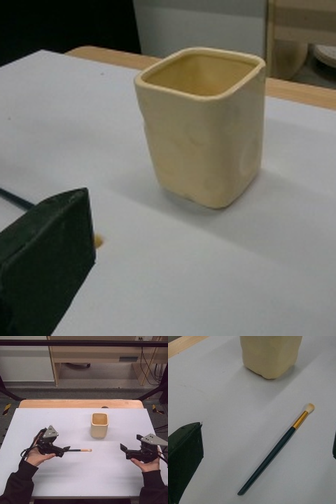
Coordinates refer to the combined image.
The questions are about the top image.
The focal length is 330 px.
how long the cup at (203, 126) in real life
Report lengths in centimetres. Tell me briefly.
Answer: Roughly 13.5 cm.
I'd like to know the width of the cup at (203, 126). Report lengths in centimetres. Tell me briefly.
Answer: Around 9.6 cm, I'd say.
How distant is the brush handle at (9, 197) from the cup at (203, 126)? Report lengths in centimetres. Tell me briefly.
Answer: Somewhere around 21.4 cm.
